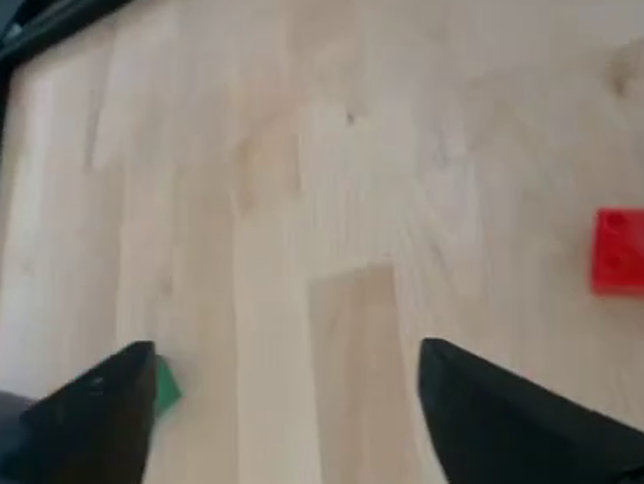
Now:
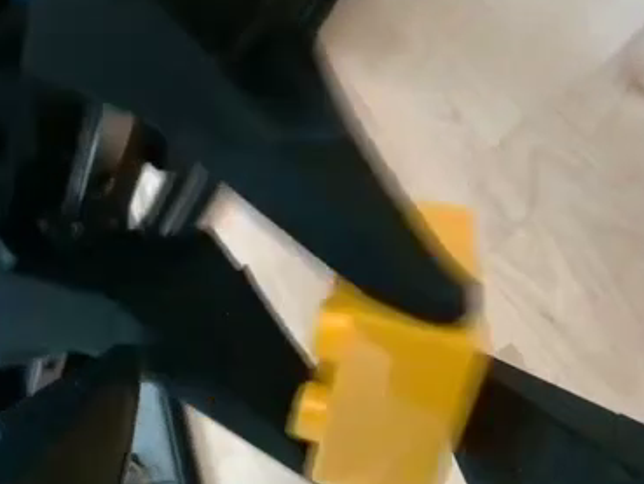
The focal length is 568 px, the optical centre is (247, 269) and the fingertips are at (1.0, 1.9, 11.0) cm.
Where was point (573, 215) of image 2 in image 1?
[506, 172]
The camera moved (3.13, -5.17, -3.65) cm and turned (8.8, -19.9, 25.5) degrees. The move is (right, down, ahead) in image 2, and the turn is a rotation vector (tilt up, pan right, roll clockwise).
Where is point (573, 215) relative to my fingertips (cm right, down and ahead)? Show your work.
Match in image 1: (506, 172)
Lens distortion: small
With the camera's turn undone = (506, 172) rotated by (-8.8, 19.9, -25.5) degrees = (710, 74)
Shift in y = 74 - 215 = -141 px
Pixels from centre = 74 - 269 = -195 px
Depth = (focal length * move down - pixels from centre * move ahead) / shift = (568 * (-5.17) - (-195) * (-3.65)) / (-141) = (-2936.56 - 711.75) / (-141) = -3648.31 / (-141) = 25.9 cm
Right of the camera = (x - centre x) * depth / focal length = (573 - 247) * 25.9 / 568 = 14.9 cm
Down from the camera = (y - centre y) * depth / focal length = (215 - 269) * 25.9 / 568 = -2.5 cm
From the fingertips = (right, down, depth) - fingertips = (14.9, -2.5, 25.9) - (1.0, 1.9, 11.0) = (13.9, -4.4, 14.9) cm
Between the fingers? no
